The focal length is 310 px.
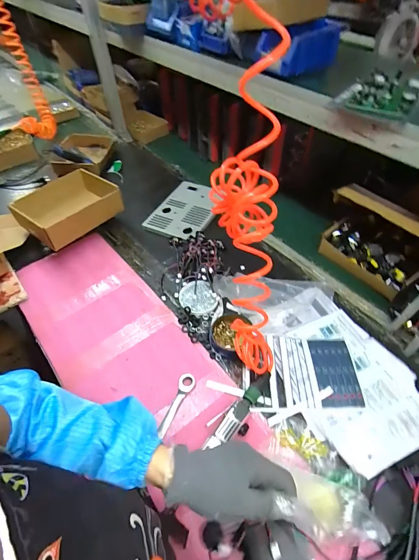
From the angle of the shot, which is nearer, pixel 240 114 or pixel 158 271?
pixel 158 271

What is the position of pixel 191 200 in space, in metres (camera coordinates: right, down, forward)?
(-0.060, -0.271, 1.060)

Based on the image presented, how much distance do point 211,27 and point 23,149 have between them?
0.966 m

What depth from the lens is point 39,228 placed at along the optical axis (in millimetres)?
798

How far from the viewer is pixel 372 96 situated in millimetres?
570

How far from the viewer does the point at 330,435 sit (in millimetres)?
559

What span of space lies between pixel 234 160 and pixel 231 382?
1.428 ft

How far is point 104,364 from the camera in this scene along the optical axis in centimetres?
66.7

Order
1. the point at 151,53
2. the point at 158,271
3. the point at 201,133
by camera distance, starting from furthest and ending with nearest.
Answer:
the point at 201,133
the point at 151,53
the point at 158,271

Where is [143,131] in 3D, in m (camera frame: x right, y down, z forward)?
(-0.317, -0.715, 1.497)

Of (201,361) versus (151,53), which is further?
(151,53)

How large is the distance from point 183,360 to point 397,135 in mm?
591

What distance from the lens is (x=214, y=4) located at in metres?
0.673

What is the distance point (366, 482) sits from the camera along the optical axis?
0.511 meters

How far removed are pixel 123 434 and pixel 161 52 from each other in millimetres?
1044

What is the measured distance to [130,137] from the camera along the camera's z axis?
4.962 feet

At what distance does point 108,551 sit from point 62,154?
1239 millimetres

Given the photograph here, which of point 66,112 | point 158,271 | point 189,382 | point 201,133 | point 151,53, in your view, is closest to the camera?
point 189,382

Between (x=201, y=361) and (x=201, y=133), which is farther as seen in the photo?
(x=201, y=133)

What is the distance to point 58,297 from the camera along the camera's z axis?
82.5 centimetres

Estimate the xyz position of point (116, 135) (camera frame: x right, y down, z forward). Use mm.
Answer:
(-441, -683, 1470)

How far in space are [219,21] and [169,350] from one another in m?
0.786

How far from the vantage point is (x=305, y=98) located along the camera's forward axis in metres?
0.639
